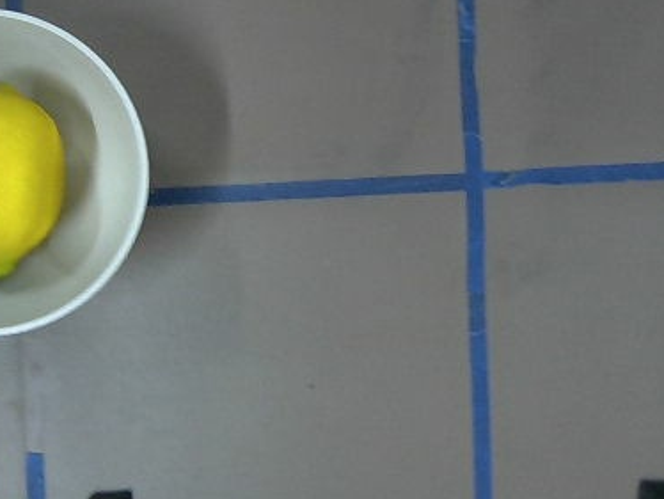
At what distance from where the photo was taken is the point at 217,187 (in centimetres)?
44.8

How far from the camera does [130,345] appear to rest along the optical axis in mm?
454

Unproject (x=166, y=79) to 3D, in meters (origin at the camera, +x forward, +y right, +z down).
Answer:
(0.442, -0.090, -0.092)

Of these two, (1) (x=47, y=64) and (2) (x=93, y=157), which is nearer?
(1) (x=47, y=64)

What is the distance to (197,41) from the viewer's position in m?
0.441

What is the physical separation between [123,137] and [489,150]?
0.196 m

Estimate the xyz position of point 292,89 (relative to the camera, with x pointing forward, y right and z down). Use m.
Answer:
(0.445, -0.022, -0.087)

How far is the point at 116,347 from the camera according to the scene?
0.454 meters

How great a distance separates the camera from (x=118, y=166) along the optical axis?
421 mm

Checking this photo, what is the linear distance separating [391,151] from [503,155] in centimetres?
6.2

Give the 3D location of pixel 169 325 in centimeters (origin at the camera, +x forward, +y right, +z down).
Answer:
(45.4, -8.9, 4.2)

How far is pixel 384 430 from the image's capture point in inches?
18.26

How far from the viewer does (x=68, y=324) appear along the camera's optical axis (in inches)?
17.77

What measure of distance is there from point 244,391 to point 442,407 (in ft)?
0.362

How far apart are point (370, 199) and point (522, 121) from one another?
0.309 feet

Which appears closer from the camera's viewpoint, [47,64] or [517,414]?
[47,64]

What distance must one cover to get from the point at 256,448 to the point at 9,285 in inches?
6.24

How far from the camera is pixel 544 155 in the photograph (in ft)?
1.491

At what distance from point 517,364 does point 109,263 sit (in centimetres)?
22.9

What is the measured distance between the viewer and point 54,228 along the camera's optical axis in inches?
17.46

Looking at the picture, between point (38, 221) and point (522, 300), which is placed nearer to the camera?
point (38, 221)
